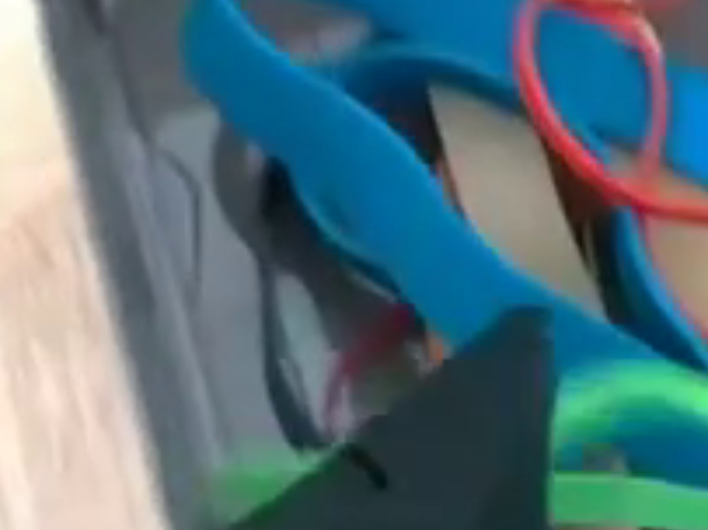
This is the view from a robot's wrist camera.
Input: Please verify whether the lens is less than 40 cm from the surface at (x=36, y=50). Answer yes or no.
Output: yes
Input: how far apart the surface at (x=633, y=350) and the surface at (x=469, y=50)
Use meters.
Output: About 0.055 m, straight-line.
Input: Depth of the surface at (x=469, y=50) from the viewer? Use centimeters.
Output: That's 17.5 cm.
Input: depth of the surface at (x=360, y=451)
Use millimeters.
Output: The depth is 76 mm.
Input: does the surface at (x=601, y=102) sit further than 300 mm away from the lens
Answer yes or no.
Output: no
